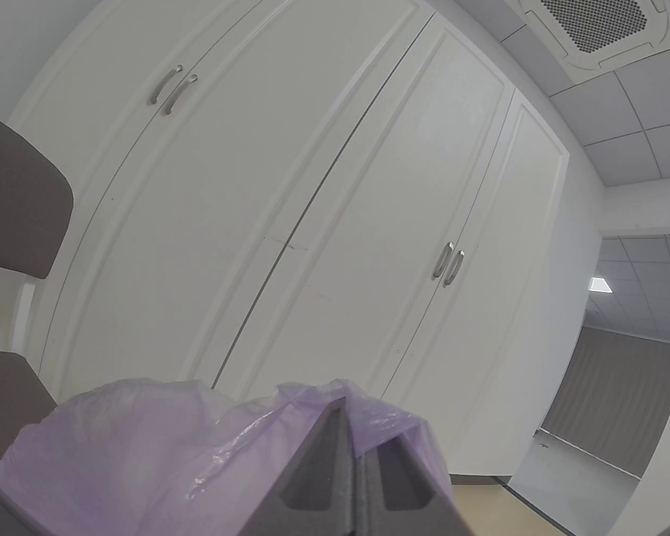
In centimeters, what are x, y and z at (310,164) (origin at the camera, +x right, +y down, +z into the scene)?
(-5.7, -23.0, 59.0)

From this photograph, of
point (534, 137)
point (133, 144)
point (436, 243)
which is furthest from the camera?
point (534, 137)

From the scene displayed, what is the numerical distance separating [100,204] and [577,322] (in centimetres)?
298.8

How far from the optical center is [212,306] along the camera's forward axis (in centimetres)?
55.3

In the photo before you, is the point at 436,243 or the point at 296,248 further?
the point at 436,243

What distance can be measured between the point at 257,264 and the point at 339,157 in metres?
0.302

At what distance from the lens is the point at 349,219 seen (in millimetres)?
624

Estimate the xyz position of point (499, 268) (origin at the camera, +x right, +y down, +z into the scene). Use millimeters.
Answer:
(511, 4, 771)

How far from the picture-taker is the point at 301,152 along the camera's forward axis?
1.913ft

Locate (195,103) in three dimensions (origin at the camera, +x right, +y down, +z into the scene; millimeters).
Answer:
(-309, -355, 510)

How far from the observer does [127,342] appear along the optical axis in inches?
19.81

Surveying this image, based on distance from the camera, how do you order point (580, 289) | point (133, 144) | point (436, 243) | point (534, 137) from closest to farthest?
point (133, 144) → point (436, 243) → point (534, 137) → point (580, 289)

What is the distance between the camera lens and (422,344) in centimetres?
70.3

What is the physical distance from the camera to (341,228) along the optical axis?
24.41 inches

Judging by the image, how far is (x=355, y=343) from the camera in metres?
0.648

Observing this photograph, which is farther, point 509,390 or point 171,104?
point 509,390

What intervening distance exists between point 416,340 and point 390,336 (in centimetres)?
8.2

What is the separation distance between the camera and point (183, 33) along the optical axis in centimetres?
48.0

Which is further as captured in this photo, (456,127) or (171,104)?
(456,127)

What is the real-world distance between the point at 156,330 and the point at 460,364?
0.796 meters

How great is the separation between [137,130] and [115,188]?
0.428 feet

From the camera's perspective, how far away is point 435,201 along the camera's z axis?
2.256 feet

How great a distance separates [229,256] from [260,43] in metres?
0.509
